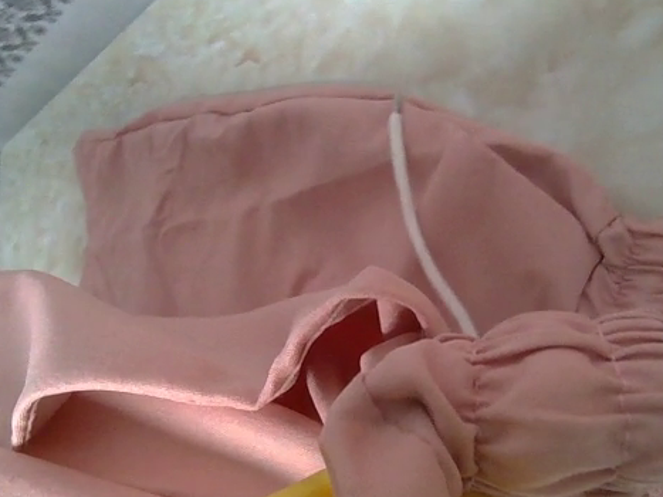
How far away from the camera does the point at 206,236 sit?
0.366 metres

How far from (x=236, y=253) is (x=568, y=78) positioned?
0.205 meters

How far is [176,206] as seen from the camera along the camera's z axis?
0.399 m

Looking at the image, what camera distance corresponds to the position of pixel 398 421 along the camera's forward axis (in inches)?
2.99

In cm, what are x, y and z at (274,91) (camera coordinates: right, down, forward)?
(-3.5, -9.7, 35.6)

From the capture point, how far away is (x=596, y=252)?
0.648 ft

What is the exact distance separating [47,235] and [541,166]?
54.5 centimetres

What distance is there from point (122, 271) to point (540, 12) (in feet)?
1.113

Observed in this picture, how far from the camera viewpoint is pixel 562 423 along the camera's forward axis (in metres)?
0.077

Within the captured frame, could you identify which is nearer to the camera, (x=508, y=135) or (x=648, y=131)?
(x=648, y=131)

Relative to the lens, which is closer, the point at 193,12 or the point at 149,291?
the point at 149,291

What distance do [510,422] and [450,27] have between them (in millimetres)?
240

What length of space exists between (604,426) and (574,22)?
0.669 ft

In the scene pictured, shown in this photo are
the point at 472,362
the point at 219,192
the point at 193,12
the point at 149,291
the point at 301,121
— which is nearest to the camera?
the point at 472,362

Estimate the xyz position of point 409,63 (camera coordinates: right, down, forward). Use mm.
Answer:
(40, -95, 290)

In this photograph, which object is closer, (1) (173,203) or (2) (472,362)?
(2) (472,362)

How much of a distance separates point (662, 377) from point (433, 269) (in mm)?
157

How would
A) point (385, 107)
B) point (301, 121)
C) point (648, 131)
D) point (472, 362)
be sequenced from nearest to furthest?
1. point (472, 362)
2. point (648, 131)
3. point (385, 107)
4. point (301, 121)

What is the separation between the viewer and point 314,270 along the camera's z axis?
0.298 metres

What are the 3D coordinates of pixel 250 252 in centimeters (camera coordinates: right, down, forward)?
(-4.7, 0.2, 33.3)

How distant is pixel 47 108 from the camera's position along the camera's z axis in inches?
25.70

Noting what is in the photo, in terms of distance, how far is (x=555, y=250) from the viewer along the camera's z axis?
206mm

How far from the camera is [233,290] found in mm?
338
